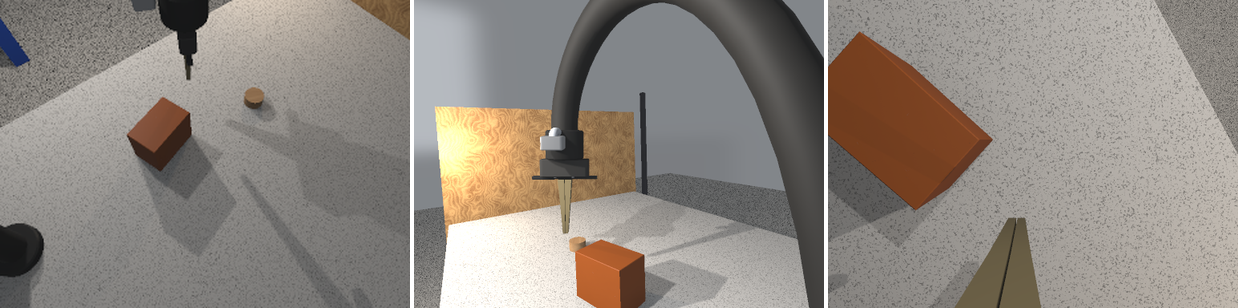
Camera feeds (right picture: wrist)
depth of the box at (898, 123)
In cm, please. approx. 17.7 centimeters
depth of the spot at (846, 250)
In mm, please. approx. 264 millimeters
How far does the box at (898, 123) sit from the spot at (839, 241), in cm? approx. 17.2 centimeters
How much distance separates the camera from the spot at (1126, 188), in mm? approx. 271 millimeters
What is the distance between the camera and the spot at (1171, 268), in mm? approx. 278 millimeters
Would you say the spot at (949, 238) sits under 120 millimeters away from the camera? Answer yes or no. no
